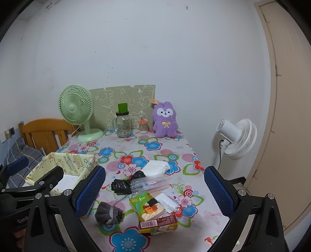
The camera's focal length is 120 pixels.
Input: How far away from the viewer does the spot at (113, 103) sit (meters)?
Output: about 0.718 meters
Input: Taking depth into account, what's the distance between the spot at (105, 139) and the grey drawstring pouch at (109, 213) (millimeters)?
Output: about 494 millimeters
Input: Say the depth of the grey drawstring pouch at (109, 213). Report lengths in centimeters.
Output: about 20.1 centimeters
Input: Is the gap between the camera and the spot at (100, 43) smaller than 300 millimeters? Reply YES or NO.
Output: NO
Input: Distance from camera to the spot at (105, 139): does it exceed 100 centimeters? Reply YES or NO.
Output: NO
